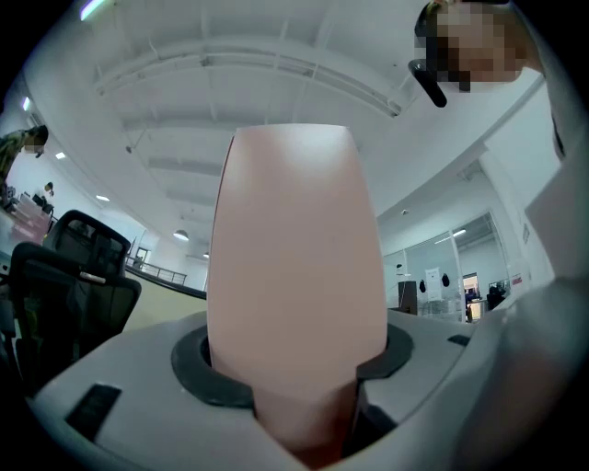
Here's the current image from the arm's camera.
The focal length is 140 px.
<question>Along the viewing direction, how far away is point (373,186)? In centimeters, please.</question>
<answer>187.0 centimeters.</answer>
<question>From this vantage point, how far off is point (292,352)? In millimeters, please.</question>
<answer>52 millimeters.</answer>
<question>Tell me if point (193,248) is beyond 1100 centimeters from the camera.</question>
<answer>No.</answer>
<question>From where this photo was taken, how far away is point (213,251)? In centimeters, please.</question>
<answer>6.3 centimeters.</answer>
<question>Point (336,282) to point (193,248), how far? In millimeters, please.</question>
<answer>6810 millimeters.</answer>
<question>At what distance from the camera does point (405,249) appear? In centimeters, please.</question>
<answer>292.4 centimeters.</answer>
